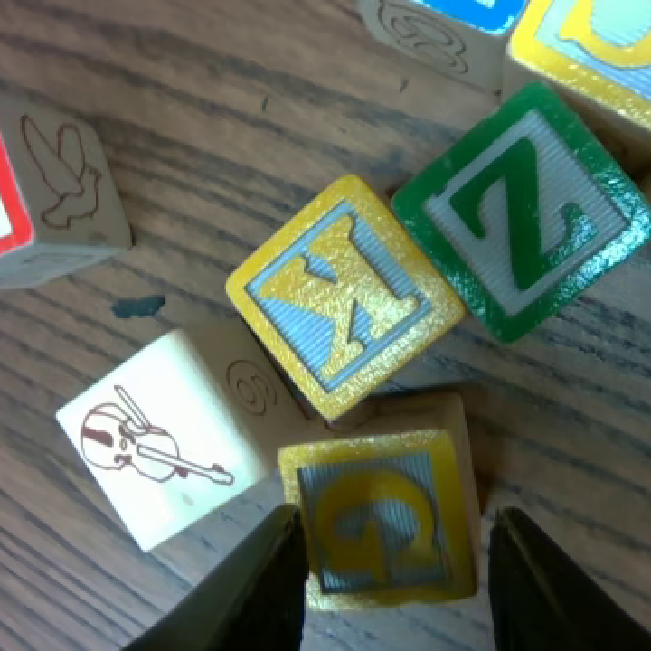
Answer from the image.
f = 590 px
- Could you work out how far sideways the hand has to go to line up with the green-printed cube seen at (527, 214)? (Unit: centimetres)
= right by 2.0
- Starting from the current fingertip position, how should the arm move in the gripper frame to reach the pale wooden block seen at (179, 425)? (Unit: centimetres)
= left by 3.7, then up by 1.2, then forward by 1.3
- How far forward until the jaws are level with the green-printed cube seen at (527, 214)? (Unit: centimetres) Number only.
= 1.7
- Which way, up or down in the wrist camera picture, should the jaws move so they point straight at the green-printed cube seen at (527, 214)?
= up
